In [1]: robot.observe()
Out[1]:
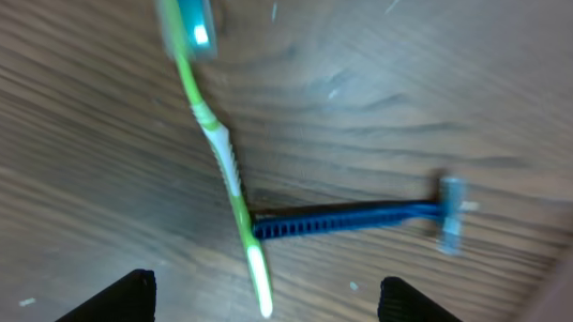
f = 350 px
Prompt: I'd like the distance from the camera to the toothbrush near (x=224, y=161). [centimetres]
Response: Along the camera's viewing axis, the toothbrush near (x=224, y=161) is 18.0 centimetres out.

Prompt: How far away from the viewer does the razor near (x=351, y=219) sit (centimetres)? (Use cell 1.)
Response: The razor near (x=351, y=219) appears at a camera distance of 19.3 centimetres.

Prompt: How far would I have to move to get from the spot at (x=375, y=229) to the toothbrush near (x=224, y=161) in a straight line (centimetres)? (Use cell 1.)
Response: Taking depth into account, the spot at (x=375, y=229) and the toothbrush near (x=224, y=161) are 9.7 centimetres apart.

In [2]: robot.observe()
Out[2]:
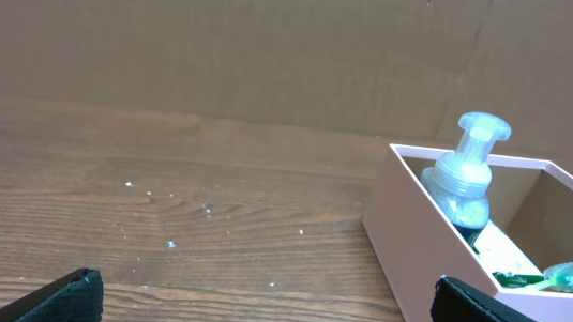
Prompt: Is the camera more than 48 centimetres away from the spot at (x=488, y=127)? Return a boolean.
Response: False

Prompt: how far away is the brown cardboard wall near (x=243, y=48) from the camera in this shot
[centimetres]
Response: As far as I can tell, the brown cardboard wall near (x=243, y=48) is 55.3 centimetres from the camera.

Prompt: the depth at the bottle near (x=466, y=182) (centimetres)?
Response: The distance between the lens and the bottle near (x=466, y=182) is 28.0 centimetres.

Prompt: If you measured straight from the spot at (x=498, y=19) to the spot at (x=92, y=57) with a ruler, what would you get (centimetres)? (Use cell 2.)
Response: The direct distance between the spot at (x=498, y=19) and the spot at (x=92, y=57) works out to 64.6 centimetres.

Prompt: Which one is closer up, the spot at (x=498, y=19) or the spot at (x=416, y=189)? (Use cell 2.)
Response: Depth-wise, of the spot at (x=498, y=19) and the spot at (x=416, y=189), the nearer is the spot at (x=416, y=189).

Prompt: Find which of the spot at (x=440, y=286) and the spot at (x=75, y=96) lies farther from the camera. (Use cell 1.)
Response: Checking the spot at (x=440, y=286) against the spot at (x=75, y=96), the farther from the camera turns out to be the spot at (x=440, y=286).

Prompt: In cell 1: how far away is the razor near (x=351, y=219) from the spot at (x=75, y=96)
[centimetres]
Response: The distance separating the spot at (x=75, y=96) and the razor near (x=351, y=219) is roughly 15.9 centimetres.

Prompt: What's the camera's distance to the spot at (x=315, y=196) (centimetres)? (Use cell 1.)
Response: The z-distance from the camera to the spot at (x=315, y=196) is 19.7 centimetres.

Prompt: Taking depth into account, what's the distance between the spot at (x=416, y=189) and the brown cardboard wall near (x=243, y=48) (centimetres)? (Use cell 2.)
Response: The real-world distance between the spot at (x=416, y=189) and the brown cardboard wall near (x=243, y=48) is approximately 37.0 centimetres.

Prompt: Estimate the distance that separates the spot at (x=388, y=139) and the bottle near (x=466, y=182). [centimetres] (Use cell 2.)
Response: The distance from the spot at (x=388, y=139) to the bottle near (x=466, y=182) is 36.8 centimetres.

